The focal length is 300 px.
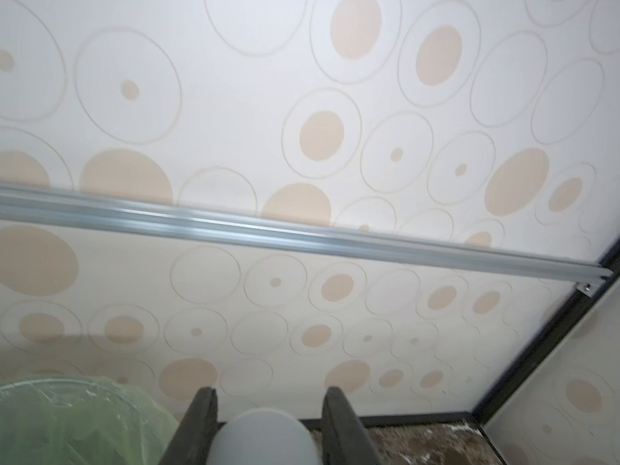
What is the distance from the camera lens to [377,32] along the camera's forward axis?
0.348 metres

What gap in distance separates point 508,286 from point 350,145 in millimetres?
464

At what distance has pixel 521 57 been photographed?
41.7cm

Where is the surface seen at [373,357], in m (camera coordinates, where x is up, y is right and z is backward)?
(-0.246, 0.128, -0.656)

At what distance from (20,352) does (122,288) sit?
0.189 metres

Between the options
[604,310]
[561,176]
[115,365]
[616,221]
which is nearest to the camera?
[115,365]

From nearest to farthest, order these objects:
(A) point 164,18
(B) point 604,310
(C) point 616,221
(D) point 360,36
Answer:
1. (A) point 164,18
2. (D) point 360,36
3. (C) point 616,221
4. (B) point 604,310

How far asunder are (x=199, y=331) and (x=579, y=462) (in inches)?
31.76

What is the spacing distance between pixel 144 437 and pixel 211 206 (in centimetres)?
24.7

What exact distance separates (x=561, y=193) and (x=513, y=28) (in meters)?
0.289

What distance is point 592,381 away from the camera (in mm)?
692

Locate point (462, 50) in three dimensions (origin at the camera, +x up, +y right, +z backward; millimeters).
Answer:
(202, 177, -389)

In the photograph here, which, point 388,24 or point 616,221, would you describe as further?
point 616,221

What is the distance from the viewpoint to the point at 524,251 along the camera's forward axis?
60.7 centimetres

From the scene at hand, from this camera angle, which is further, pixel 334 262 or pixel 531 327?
pixel 531 327

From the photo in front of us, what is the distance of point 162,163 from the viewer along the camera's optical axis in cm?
33.8

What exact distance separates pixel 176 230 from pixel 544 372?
2.822 ft

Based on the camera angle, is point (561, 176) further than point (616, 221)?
No

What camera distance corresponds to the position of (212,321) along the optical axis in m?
0.484

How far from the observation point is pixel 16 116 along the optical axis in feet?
0.890

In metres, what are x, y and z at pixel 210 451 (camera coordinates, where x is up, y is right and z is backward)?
(-0.056, -0.027, -0.079)

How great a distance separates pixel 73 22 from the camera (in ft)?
0.835

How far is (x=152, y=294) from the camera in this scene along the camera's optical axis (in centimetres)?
42.3
